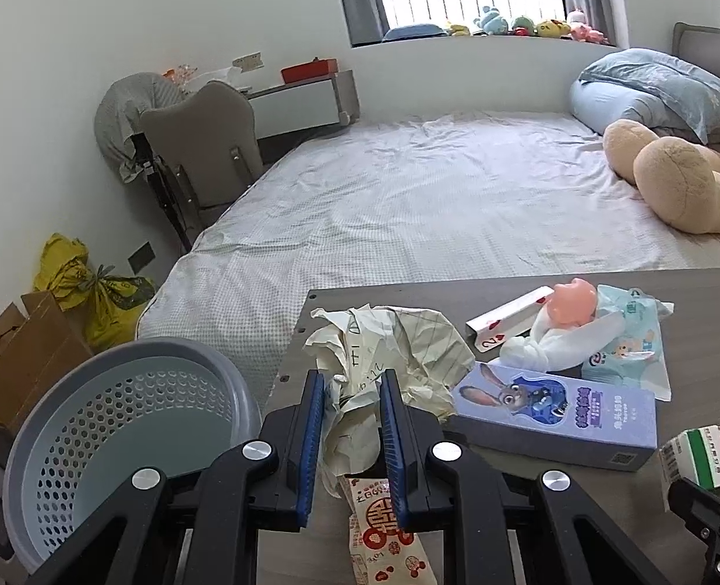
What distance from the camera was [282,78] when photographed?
1419 millimetres

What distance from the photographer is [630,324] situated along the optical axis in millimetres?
208

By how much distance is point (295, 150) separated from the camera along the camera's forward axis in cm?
132.2

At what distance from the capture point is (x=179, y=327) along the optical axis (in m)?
0.523

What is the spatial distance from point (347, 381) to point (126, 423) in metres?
0.348

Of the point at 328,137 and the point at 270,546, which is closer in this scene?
the point at 270,546

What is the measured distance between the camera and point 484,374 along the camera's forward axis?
20.8 centimetres

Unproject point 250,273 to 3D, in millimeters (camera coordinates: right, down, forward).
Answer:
(-190, -33, 602)

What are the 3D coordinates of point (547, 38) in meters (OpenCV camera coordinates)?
(0.923, -1.241, 1.236)

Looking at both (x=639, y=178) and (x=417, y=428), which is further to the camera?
(x=639, y=178)

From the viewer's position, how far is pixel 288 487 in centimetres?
6.7

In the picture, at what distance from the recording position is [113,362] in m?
0.301

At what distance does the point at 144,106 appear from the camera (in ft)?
3.588

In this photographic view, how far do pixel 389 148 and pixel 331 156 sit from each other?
19.4 cm

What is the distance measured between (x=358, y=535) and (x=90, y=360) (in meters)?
0.318

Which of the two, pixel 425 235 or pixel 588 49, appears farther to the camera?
pixel 588 49

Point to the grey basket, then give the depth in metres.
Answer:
(127, 451), 0.322 metres

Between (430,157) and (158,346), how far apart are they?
89.0 centimetres
